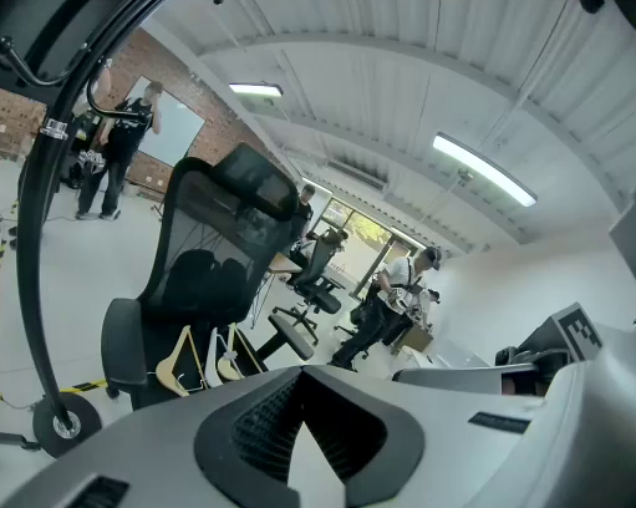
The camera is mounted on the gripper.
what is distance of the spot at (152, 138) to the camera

About 181 centimeters

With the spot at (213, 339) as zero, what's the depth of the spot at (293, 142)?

About 385 centimeters

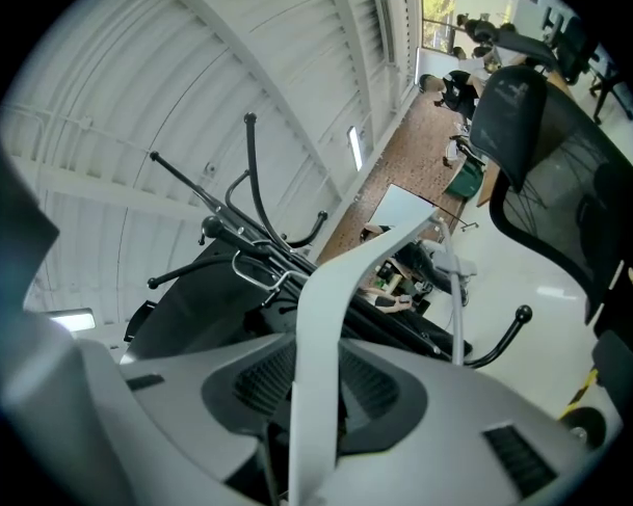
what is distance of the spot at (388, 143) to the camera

About 358 centimeters

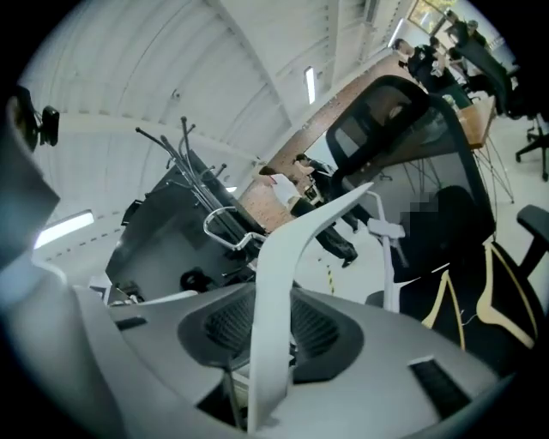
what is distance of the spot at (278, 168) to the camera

About 377 centimeters

